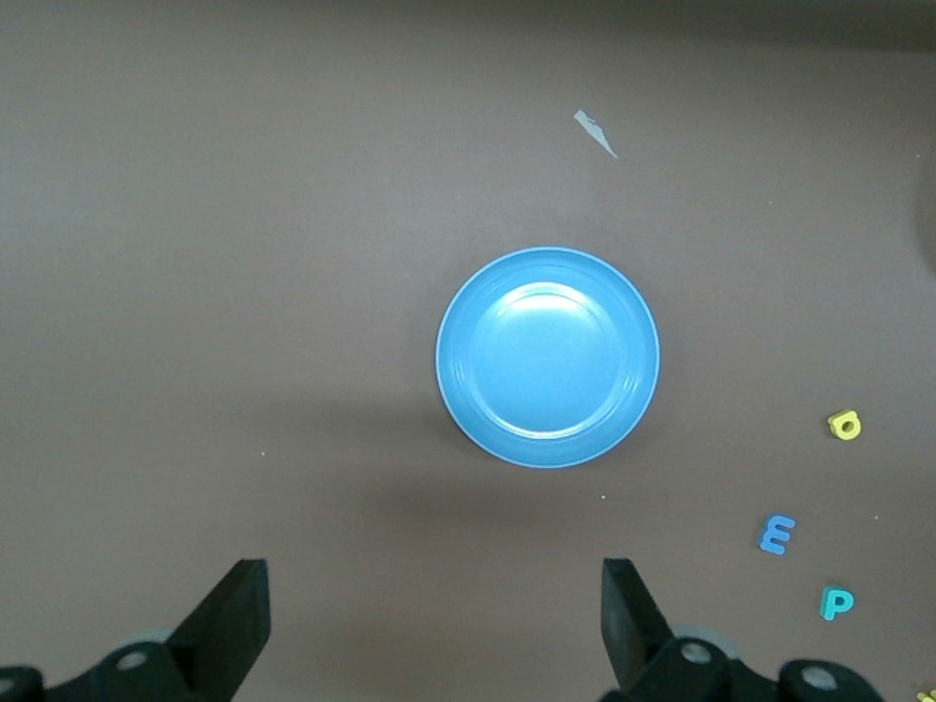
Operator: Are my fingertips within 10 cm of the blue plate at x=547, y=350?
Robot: Nope
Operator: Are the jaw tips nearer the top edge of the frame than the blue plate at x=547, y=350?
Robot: Nope
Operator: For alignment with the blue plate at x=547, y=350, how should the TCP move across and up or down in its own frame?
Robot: Right: 7.8 cm; up: 3.7 cm
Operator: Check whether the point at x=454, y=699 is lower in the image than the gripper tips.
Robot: Yep
